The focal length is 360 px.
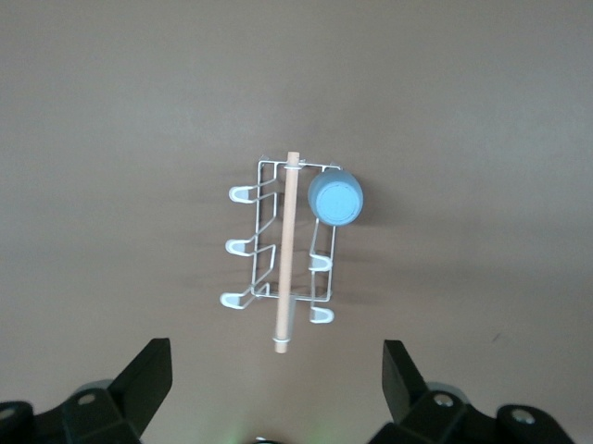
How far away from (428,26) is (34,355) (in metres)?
0.895

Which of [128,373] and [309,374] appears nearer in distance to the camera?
[128,373]

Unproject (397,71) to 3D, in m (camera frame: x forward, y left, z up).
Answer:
(0.551, -0.152, 0.238)

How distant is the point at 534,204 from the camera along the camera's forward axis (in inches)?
22.58

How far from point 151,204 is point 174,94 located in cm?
18.6

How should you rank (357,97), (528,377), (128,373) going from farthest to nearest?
(528,377), (357,97), (128,373)

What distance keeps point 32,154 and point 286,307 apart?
0.519m

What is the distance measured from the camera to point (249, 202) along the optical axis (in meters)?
0.444

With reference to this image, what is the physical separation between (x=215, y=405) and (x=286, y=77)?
0.598 metres

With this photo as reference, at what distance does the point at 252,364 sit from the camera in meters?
0.651

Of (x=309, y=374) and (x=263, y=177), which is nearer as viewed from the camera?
(x=263, y=177)

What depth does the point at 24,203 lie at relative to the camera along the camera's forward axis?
2.044 ft

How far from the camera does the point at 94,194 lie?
2.011 ft

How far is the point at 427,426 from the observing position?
0.092 meters

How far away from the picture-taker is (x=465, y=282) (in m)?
0.601

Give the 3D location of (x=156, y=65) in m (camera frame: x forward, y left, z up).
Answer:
(0.571, 0.229, 0.258)

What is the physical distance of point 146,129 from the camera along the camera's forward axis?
589 mm
